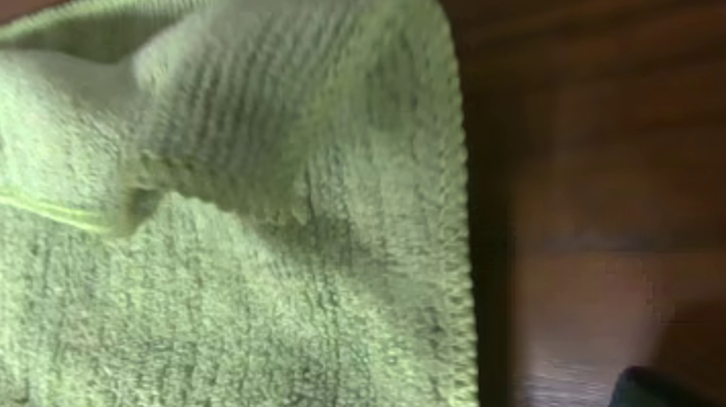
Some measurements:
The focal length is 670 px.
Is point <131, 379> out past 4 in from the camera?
yes
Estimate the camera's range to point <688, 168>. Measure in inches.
roughly 4.1 in
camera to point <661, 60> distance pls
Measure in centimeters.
roughly 10.4 cm
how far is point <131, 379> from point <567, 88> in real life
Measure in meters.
roughly 0.114 m
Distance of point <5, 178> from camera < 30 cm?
yes
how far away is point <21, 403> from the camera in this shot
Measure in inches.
roughly 6.7 in
